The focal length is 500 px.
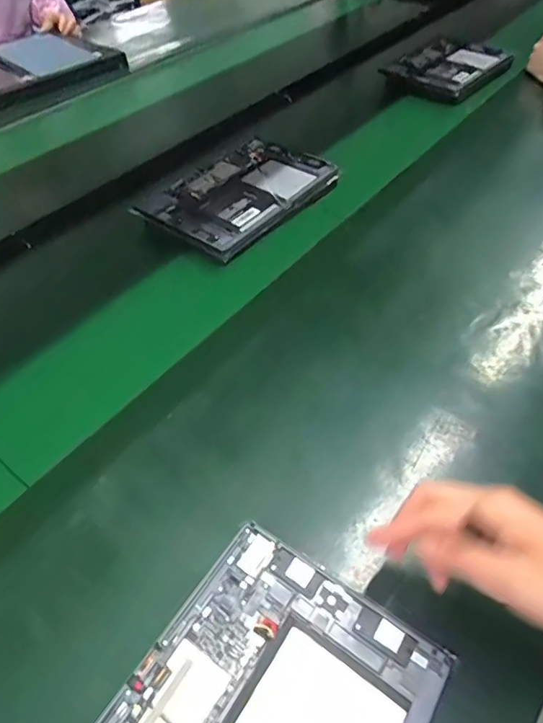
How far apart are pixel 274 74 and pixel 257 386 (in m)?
1.118

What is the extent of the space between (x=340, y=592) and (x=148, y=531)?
157mm

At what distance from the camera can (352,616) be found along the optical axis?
1.164 ft

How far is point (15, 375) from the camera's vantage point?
24.77 inches

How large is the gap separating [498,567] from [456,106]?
2.888ft

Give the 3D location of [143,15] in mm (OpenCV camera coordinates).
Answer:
(-361, -978, 1404)

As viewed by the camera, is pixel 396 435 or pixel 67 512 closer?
pixel 67 512

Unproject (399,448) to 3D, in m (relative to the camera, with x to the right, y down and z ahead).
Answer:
(0.115, 0.078, 0.455)

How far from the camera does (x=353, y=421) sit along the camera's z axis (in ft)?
1.564

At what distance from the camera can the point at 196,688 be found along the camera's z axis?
327 mm

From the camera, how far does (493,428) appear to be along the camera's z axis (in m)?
0.467

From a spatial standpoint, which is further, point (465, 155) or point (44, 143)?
point (44, 143)

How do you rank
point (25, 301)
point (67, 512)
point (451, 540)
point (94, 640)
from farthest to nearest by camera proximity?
1. point (25, 301)
2. point (67, 512)
3. point (94, 640)
4. point (451, 540)

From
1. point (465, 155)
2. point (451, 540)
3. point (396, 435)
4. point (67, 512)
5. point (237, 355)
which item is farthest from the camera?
point (465, 155)

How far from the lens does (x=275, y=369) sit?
20.07 inches

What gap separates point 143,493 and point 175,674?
0.453 feet

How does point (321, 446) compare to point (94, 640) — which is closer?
point (94, 640)

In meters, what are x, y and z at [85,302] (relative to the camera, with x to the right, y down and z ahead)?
(-0.249, -0.079, 0.672)

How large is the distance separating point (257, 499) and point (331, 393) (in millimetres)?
133

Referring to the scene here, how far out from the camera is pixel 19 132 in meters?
1.240

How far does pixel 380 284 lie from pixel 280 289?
12.2 centimetres

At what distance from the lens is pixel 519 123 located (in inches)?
32.18

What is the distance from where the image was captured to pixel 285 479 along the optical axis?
0.429 metres
